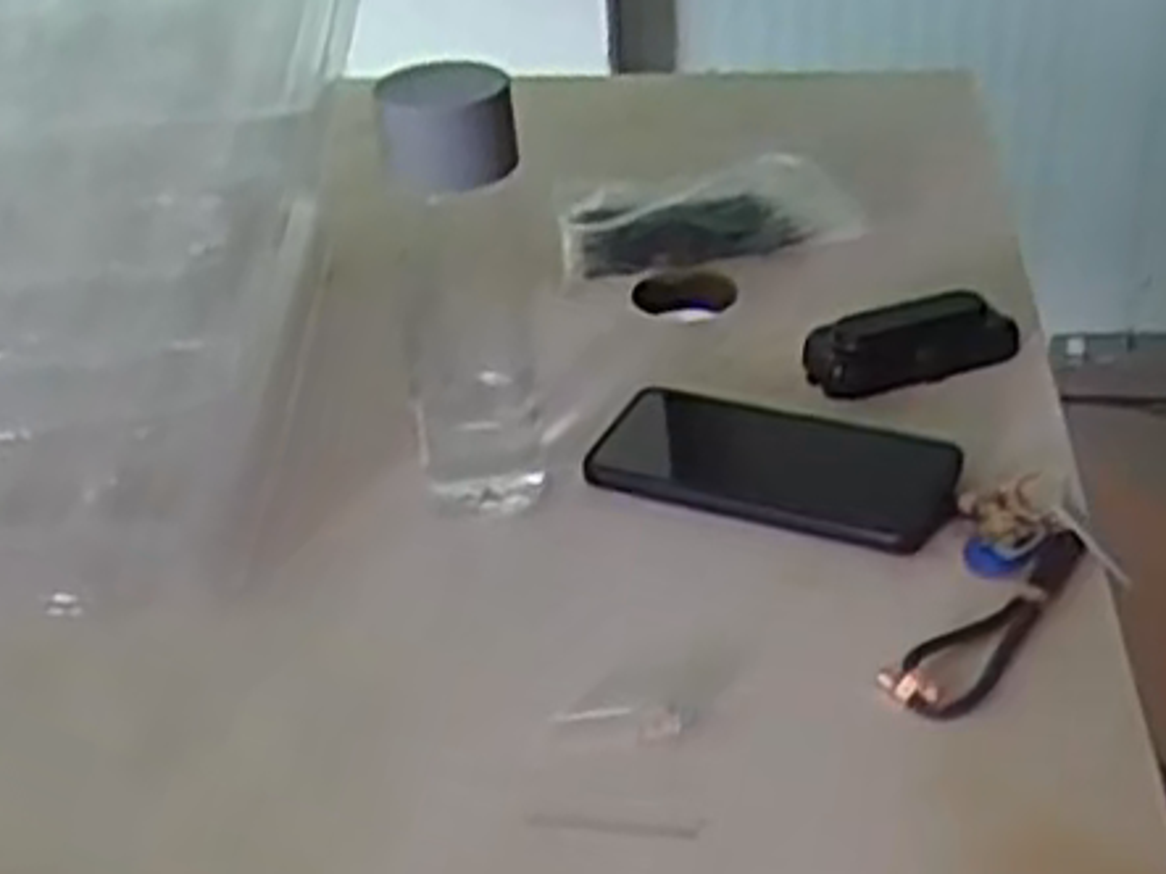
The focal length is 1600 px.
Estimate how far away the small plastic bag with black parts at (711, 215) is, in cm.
99.8
